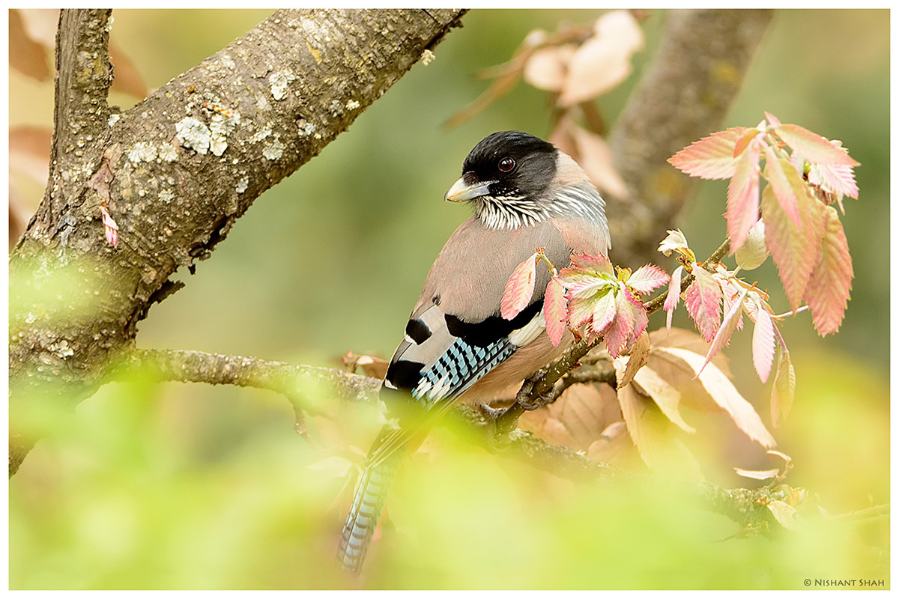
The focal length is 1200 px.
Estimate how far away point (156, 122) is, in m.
0.656
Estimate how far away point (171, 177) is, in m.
0.654
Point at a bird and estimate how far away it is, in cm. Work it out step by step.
Location: (470, 303)
Opposite edges: (344, 570), (557, 149)
Span in the image = √((557 - 344)² + (570 - 149)²) = 472 px
Actual span ≈ 29.0 cm
Depth = focal length × actual span / span in the image = 1200 × 29.0 / 472 = 73.7 cm
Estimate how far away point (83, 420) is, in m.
0.499
